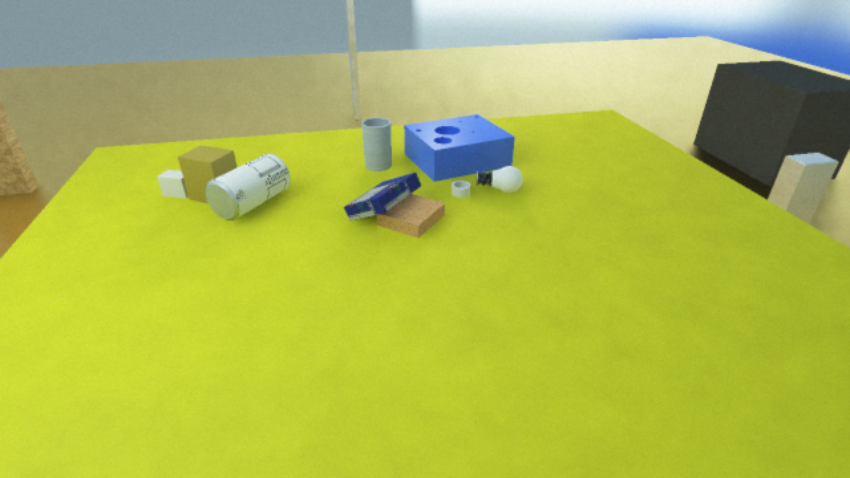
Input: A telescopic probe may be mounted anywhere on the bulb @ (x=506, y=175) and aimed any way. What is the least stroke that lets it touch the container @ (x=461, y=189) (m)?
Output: 0.01 m.
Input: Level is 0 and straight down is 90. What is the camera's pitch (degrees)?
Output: 32 deg.
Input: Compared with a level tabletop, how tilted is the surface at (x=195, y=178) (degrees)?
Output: 90 deg.
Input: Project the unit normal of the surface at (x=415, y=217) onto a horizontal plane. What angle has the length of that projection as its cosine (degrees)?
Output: 89 deg.
